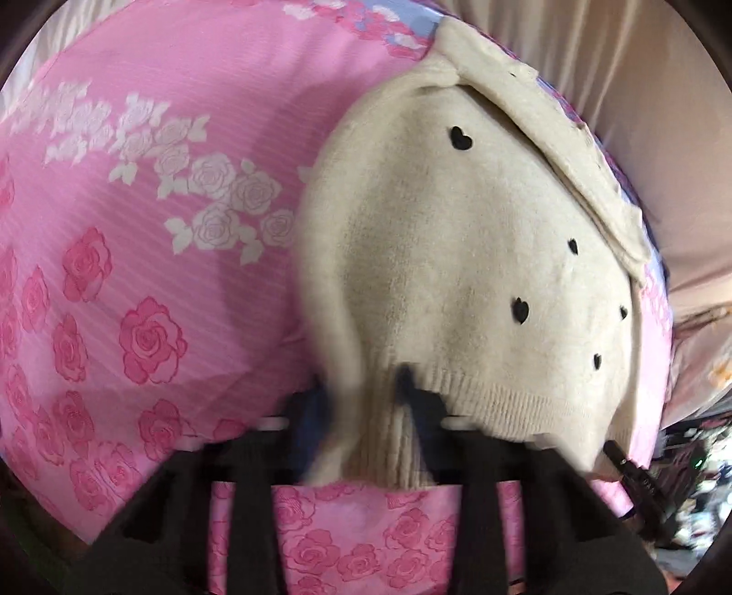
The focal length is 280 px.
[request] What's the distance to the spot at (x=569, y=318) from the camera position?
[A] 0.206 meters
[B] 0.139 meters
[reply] A
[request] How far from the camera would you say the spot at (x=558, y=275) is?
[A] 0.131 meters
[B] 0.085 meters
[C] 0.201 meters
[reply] C
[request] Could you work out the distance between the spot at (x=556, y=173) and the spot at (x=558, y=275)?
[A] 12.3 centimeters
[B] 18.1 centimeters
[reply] A
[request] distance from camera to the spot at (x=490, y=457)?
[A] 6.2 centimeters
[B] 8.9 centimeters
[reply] A
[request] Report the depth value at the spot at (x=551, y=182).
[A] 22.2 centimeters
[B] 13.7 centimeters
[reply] A
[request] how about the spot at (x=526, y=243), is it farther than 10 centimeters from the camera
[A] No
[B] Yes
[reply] B
